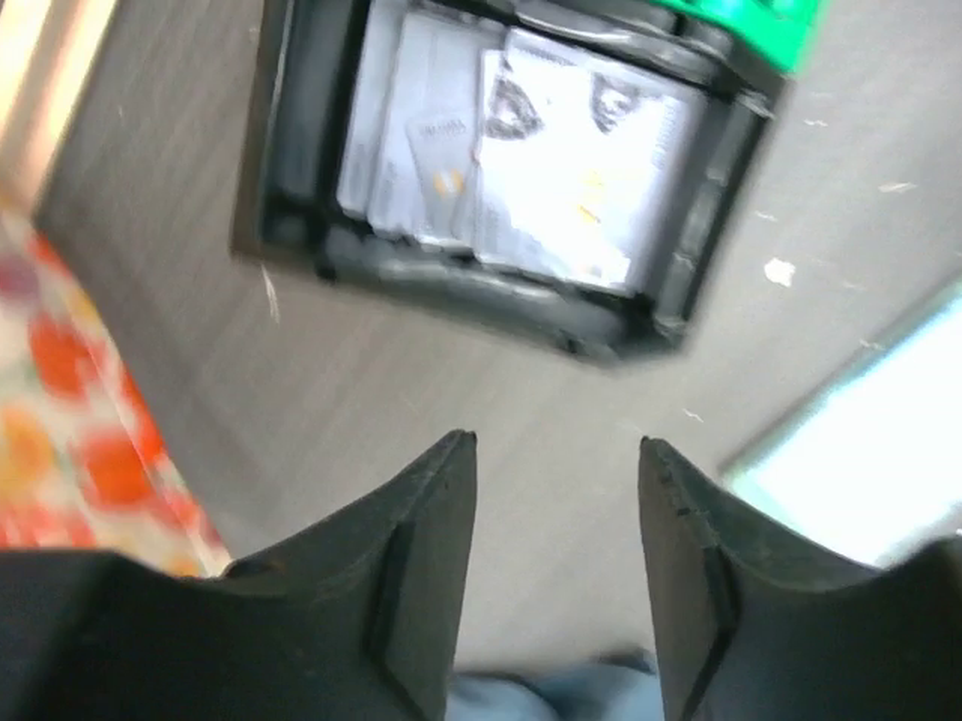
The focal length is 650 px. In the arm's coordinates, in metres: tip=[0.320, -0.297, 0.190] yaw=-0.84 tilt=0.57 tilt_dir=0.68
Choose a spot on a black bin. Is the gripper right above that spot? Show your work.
Black bin: at (499, 301)
Going straight down, the gripper lands at: (549, 324)
Error right in the image ≈ -0.021 m
Error up in the image ≈ 0.008 m
Image right, in the arm's axes = (cos(yaw), sin(yaw)) = (cos(-0.84), sin(-0.84)) = (0.667, -0.745)
Image up, in the arm's axes = (-sin(yaw), cos(yaw)) = (0.745, 0.667)
Move = error right × image right + error up × image up = -0.021 × (0.667, -0.745) + 0.008 × (0.745, 0.667) = (-0.008, 0.021) m
New position = tip + move = (0.320, -0.297) + (-0.008, 0.021) = (0.312, -0.276) m
Length of the move = √((-0.008)² + 0.021²) = 0.022 m
Lined up (within 0.02 m)? 0.022 ≥ 0.02, so no
